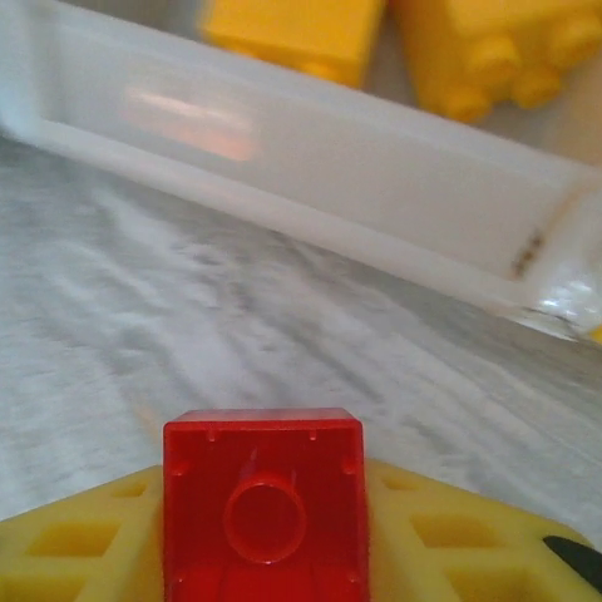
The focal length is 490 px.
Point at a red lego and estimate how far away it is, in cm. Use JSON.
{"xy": [265, 511], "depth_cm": 7.7}
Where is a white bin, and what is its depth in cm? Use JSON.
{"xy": [511, 216], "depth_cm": 7.6}
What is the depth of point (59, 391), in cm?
12.2
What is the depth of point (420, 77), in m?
0.11
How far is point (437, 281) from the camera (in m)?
0.09
